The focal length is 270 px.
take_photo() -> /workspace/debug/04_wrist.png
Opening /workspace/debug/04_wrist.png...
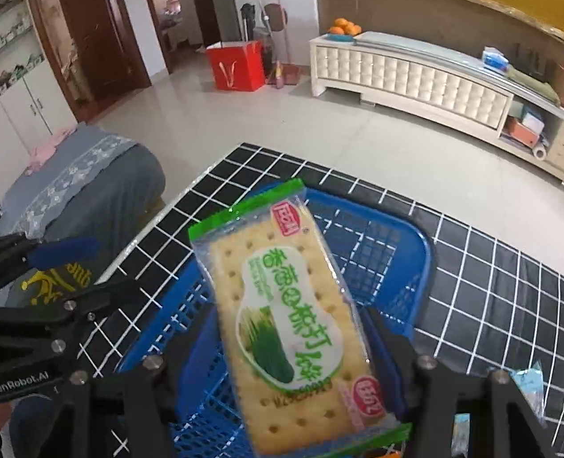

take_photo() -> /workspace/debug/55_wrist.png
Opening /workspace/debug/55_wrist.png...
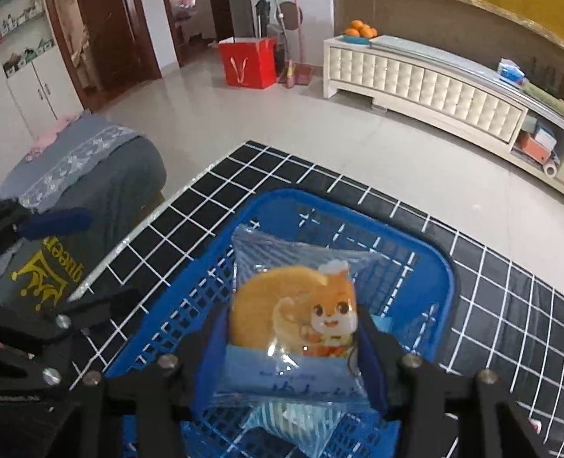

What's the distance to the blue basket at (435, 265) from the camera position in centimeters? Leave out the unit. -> 17.7
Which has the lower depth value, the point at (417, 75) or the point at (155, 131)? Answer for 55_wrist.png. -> point at (417, 75)
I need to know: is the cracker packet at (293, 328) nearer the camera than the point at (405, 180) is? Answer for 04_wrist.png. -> Yes.
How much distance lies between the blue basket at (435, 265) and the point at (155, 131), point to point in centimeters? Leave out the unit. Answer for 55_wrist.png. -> 176.6
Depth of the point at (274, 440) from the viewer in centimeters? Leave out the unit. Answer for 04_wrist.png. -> 8.0
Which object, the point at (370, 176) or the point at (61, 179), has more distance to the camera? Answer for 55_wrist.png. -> point at (370, 176)
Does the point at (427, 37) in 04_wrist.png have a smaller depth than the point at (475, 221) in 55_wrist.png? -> No.
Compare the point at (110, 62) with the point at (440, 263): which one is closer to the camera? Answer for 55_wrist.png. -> point at (440, 263)
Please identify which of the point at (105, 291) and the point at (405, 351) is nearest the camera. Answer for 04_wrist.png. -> point at (405, 351)
